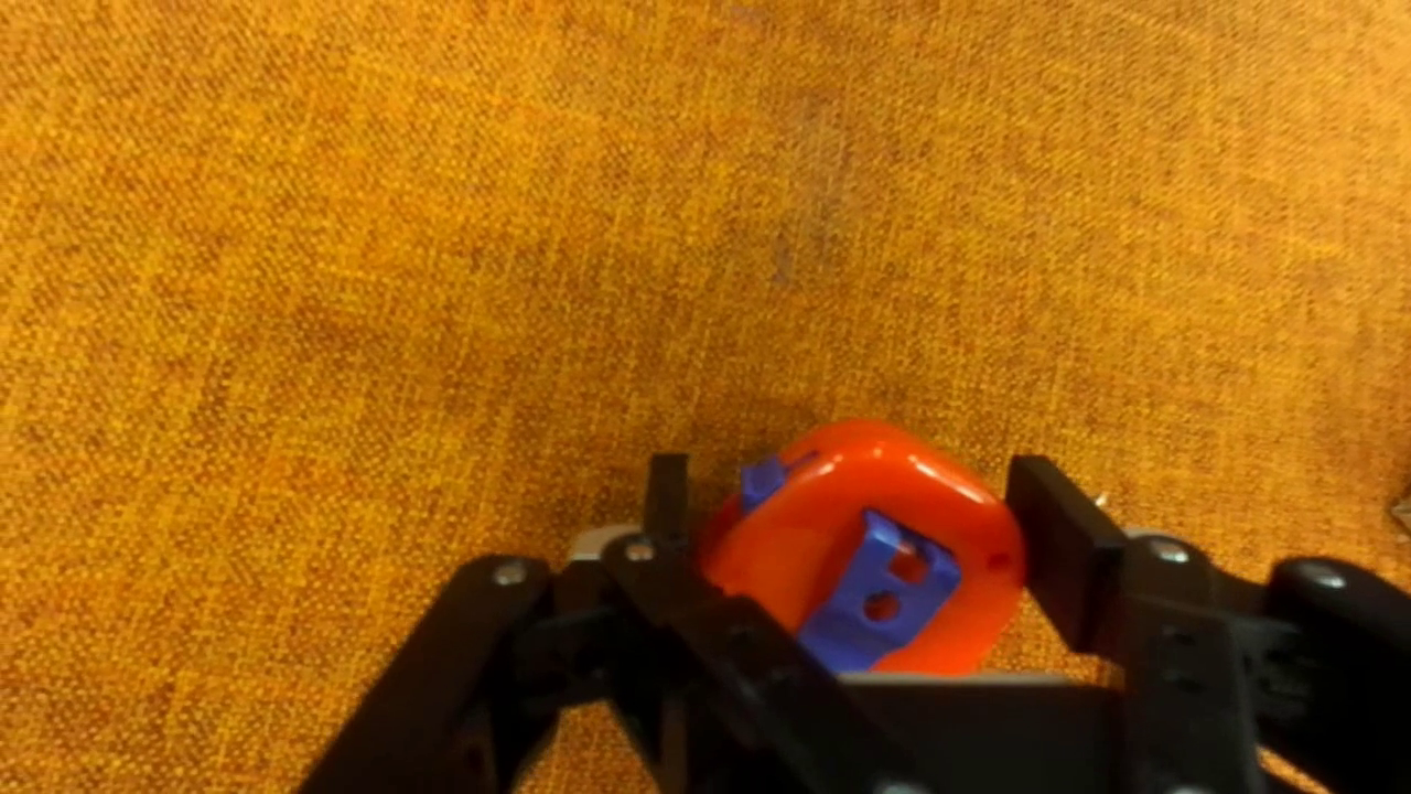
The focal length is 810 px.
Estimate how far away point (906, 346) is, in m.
0.186
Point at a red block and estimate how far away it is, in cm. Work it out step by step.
Pixel: (815, 550)
Opposite edges: (746, 468), (998, 636)
Apparent size = √((998 − 746)² + (636 − 468)²) = 303 px
Physical size ≈ 5.6 cm
Depth = focal length × physical size / apparent size = 810 × 5.6 / 303 = 15.0 cm
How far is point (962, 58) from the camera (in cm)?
20.3
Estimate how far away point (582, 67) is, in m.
0.180
